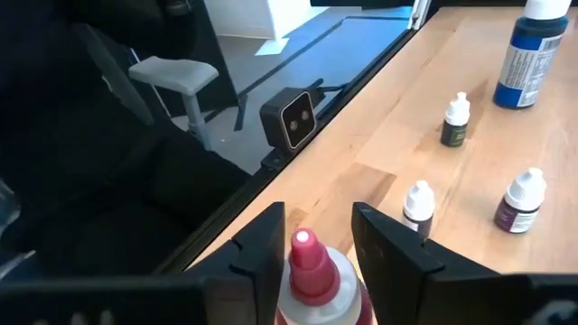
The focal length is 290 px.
does the pink-topped bottle at (305, 267) exceed 0.061 meters in distance from the camera
True or false?

true

Okay, point (446, 149) versus point (355, 51): which one's closer to the camera?

point (446, 149)

Is the distance from the camera to point (491, 194) smaller than the distance from the camera to point (228, 94)? True or false?

true

Is the distance from the camera to point (318, 162) greater than the distance to point (377, 274)? True or false?

true

